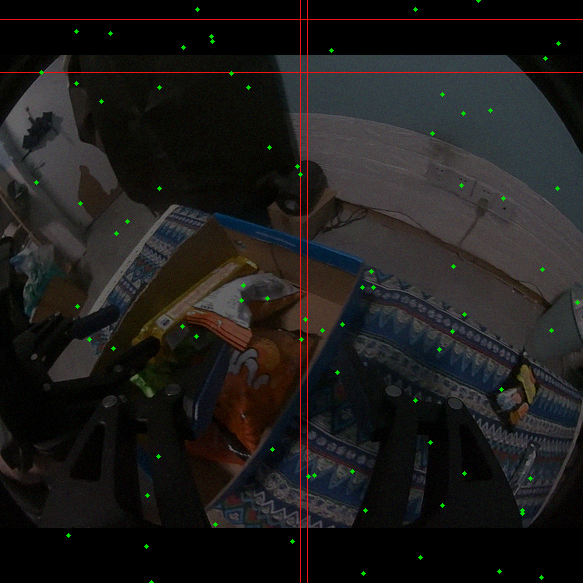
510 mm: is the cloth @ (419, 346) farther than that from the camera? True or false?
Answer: false
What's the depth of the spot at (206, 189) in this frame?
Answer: approx. 572 mm
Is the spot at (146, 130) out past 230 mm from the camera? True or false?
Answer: true
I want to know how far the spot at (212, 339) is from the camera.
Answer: approx. 284 mm
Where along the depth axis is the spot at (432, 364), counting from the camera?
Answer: approx. 242 mm
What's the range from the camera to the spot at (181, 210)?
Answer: approx. 483 mm
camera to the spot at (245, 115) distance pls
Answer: approx. 505 mm
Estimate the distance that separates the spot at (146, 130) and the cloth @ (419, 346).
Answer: approx. 670 mm
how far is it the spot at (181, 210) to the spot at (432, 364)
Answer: approx. 595 mm
